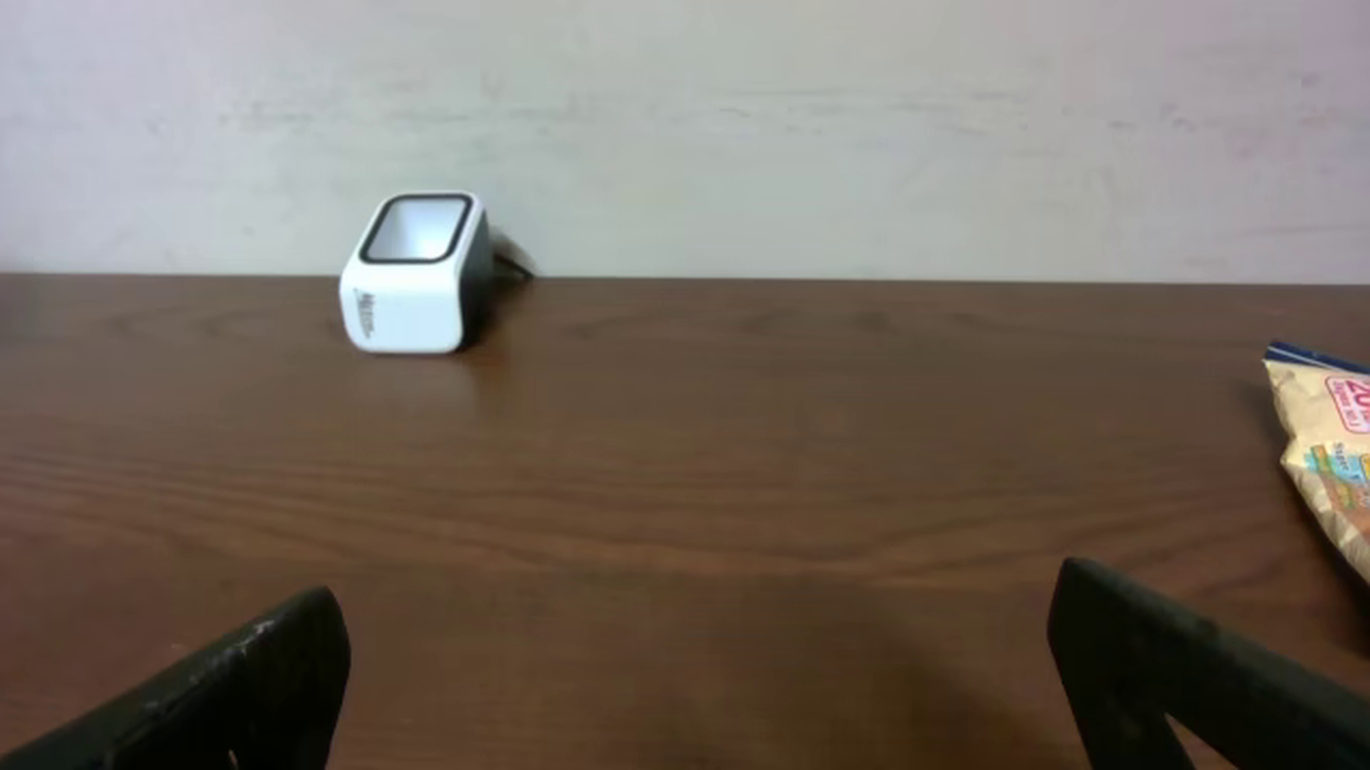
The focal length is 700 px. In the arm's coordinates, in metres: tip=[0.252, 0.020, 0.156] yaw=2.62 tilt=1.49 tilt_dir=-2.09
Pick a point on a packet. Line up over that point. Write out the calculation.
Packet: at (1319, 383)
Spot straight below the gripper: below the image
Error right in the image ~ 0.345 m
Error up in the image ~ 0.262 m
Image right, in the arm's axes = (cos(yaw), sin(yaw)) = (cos(2.62), sin(2.62)) = (-0.867, 0.498)
Image up, in the arm's axes = (-sin(yaw), cos(yaw)) = (-0.498, -0.867)
Move = error right * image right + error up * image up = 0.345 * (-0.867, 0.498) + 0.262 * (-0.498, -0.867) = (-0.430, -0.055) m
Target = tip + move = (0.252, 0.020) + (-0.430, -0.055) = (-0.178, -0.035) m
Length of the move = sqrt((-0.430)**2 + (-0.055)**2) = 0.434 m
Lined up to begin with (within 0.02 m)? 0.434 >= 0.02, so no
